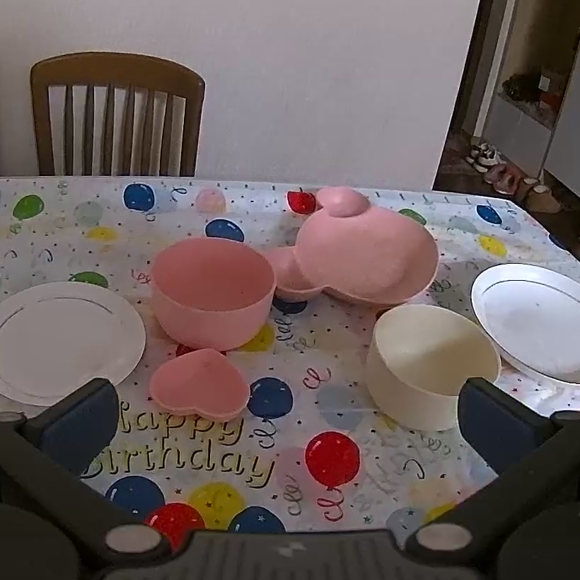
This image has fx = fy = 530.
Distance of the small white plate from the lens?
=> Approx. 43.8 centimeters
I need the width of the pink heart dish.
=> Approx. 7.8 centimeters
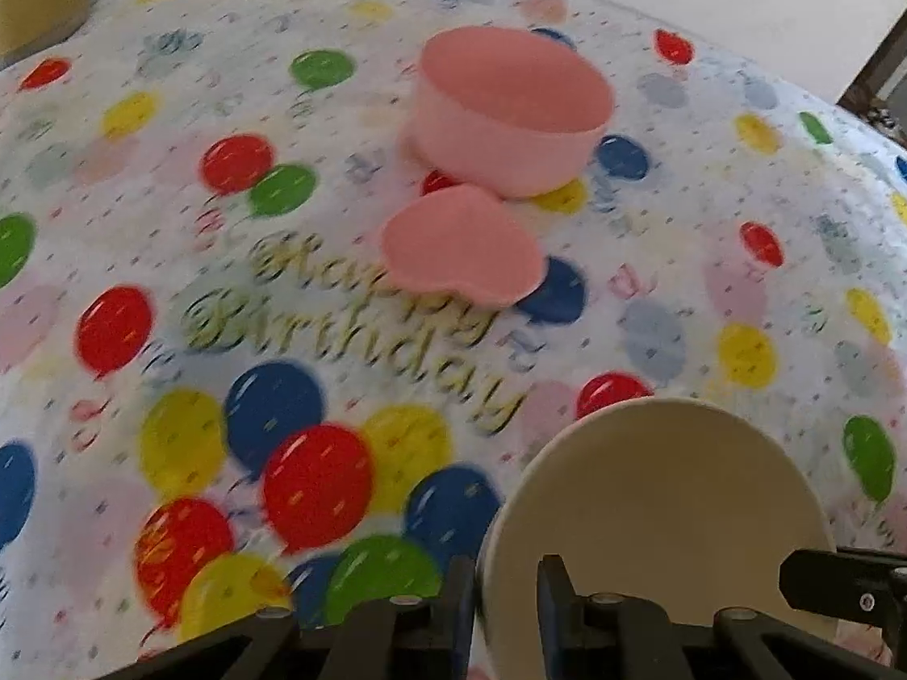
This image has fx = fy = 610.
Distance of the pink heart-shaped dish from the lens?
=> Approx. 27.1 centimeters
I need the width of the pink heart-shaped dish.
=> Approx. 7.7 centimeters
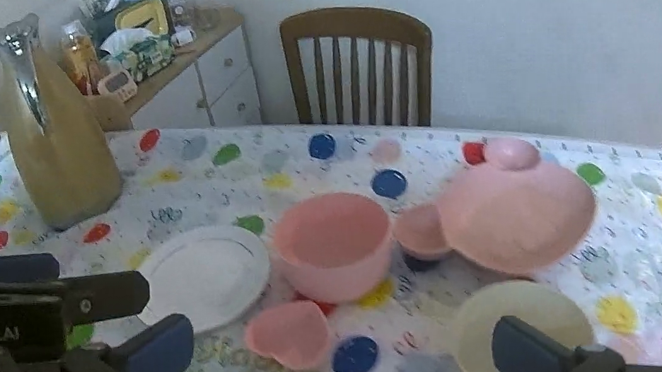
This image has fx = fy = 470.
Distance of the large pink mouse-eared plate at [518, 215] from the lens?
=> Approx. 50.5 centimeters
